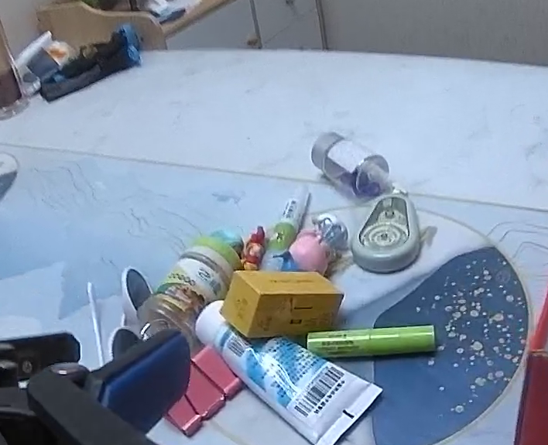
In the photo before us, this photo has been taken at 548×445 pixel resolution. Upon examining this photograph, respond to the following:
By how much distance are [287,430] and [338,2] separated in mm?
1279

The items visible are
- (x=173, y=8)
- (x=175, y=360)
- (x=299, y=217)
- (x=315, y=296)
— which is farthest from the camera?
(x=173, y=8)

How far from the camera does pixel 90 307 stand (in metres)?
0.457

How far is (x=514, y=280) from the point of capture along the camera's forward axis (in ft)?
1.252

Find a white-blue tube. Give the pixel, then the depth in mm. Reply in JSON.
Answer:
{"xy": [295, 381], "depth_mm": 333}

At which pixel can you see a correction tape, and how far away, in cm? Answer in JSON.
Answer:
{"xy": [387, 235], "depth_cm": 42.9}

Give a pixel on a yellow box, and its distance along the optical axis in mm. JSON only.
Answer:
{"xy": [282, 301], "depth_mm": 345}

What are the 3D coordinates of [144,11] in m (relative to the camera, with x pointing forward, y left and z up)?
(1.072, 0.268, 0.411)

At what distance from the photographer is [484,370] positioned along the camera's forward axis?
0.328 meters

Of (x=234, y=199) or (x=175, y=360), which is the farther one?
(x=234, y=199)

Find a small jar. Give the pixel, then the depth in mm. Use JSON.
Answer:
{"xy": [190, 281], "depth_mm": 392}

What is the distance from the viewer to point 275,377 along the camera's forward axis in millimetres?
336

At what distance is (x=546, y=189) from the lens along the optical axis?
1.491 ft

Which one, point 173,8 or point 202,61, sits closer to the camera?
point 202,61

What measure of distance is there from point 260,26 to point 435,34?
0.440 metres

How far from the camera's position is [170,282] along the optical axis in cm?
39.4

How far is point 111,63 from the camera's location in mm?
905

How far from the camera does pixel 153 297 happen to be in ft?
1.261

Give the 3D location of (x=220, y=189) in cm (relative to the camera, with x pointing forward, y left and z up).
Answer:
(56.0, 5.2, 3.2)

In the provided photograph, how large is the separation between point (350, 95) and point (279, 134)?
0.111 meters

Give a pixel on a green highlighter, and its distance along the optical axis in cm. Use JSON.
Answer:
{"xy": [371, 340], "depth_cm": 35.1}

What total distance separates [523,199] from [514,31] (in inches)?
36.94
